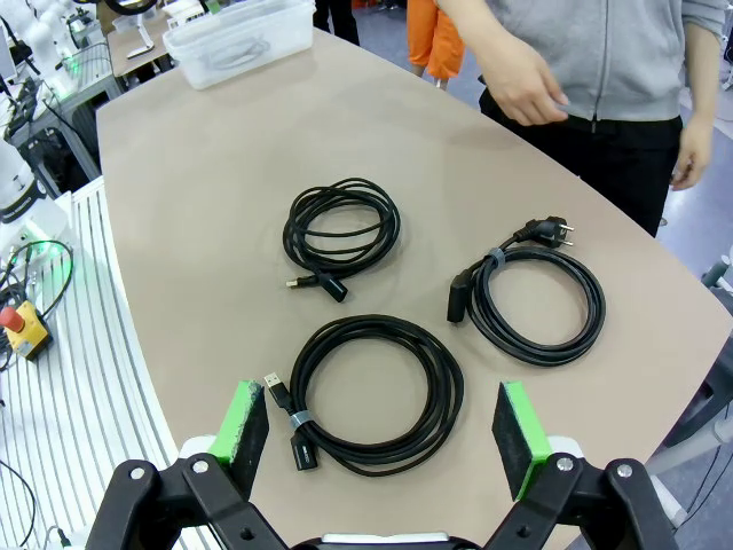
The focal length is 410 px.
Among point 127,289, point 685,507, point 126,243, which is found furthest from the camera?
point 685,507

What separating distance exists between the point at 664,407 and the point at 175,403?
1.636 feet

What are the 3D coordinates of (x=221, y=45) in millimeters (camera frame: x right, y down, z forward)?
(-295, -479, 705)

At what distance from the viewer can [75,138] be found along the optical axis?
148.4cm

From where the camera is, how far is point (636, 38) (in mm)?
426

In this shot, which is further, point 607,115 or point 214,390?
point 607,115

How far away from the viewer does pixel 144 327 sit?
44.0cm

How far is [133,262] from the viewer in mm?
502

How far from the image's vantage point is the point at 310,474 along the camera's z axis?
0.337 m

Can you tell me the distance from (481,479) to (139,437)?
0.468 meters

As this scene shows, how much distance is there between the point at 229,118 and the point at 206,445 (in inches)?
27.52

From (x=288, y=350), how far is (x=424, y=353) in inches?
5.34

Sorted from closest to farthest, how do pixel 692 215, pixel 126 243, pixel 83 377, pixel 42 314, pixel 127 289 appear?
pixel 127 289 < pixel 126 243 < pixel 83 377 < pixel 42 314 < pixel 692 215

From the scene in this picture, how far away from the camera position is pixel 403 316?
0.422 meters

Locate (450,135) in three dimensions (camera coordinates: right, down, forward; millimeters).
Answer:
(124, -223, 593)

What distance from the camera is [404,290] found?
44.1cm

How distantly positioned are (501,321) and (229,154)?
482mm

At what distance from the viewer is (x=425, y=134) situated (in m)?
0.598

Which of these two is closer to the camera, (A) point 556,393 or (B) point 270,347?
(A) point 556,393

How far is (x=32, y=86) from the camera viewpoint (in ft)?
4.508

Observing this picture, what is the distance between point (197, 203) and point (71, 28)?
3463 millimetres

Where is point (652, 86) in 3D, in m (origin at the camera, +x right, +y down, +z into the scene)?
(0.425, -0.296, 0.470)

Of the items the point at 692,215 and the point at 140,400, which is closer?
the point at 140,400
